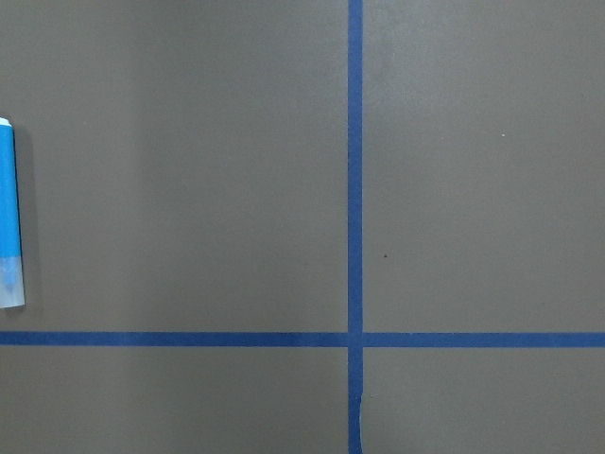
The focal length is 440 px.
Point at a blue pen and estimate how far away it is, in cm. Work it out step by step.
Location: (8, 217)
Endpoints: (12, 127), (12, 307)
Apparent size = 307 - 127 = 180 px
Real size ≈ 12.7 cm
Distance = focal length × real size / apparent size = 440 × 12.7 / 180 = 31.0 cm
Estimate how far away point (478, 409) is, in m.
0.294
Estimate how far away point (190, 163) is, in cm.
30.7
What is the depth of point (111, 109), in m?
0.311
